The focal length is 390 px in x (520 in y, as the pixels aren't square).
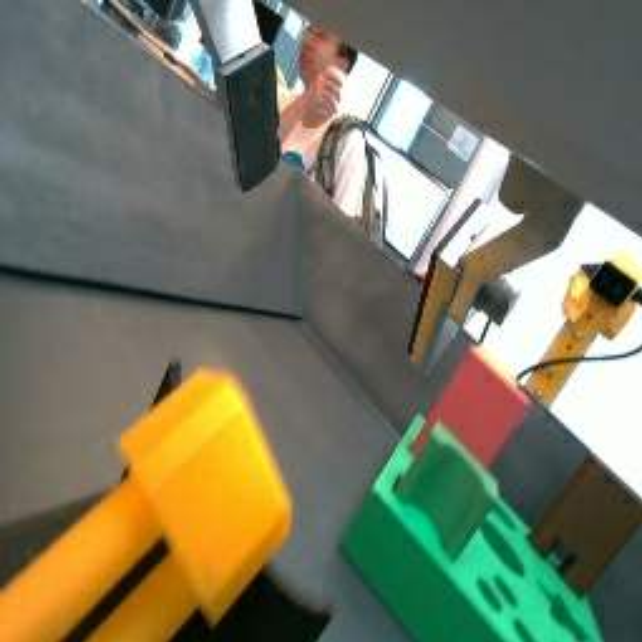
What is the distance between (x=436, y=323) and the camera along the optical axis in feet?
0.403

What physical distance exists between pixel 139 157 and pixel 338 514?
1.087 ft

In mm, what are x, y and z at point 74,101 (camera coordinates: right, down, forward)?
(-221, -147, 345)

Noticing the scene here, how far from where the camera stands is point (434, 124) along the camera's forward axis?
5.262 meters

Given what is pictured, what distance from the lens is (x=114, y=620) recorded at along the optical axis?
12.7 centimetres

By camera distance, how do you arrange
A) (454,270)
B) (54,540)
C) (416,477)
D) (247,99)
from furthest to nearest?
(416,477)
(54,540)
(247,99)
(454,270)

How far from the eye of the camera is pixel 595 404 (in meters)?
1.008

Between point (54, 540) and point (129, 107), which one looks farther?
point (129, 107)

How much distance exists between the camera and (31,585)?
0.372 feet

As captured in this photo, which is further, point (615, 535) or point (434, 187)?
point (434, 187)

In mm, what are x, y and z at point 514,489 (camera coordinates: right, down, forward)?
(251, 164, 509)

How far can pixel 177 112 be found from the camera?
458 mm

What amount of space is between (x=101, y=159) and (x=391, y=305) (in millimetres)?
408

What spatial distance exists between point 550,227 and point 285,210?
57.5 cm

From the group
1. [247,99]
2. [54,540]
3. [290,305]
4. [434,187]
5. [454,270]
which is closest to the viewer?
[454,270]

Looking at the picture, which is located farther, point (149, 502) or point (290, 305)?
point (290, 305)

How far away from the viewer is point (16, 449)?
0.670 ft

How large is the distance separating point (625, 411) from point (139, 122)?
3.828 ft

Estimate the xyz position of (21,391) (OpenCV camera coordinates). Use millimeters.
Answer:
(-179, 32, 229)

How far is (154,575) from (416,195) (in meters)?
2.267

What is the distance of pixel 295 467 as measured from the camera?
1.169ft

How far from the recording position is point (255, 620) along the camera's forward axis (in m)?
0.169

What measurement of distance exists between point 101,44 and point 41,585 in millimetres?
396
